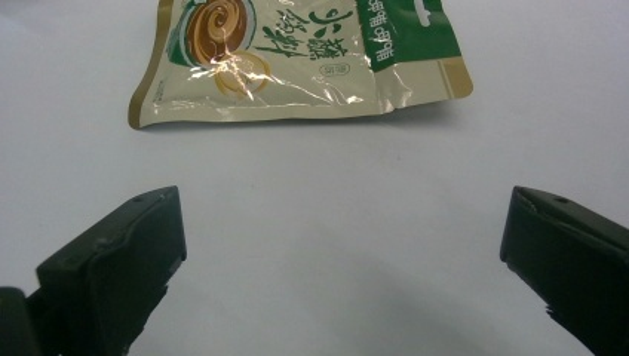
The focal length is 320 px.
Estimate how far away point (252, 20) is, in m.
0.19
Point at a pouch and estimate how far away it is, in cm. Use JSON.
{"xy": [297, 61], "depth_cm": 18.2}
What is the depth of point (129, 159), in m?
0.16
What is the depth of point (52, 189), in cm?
15.5
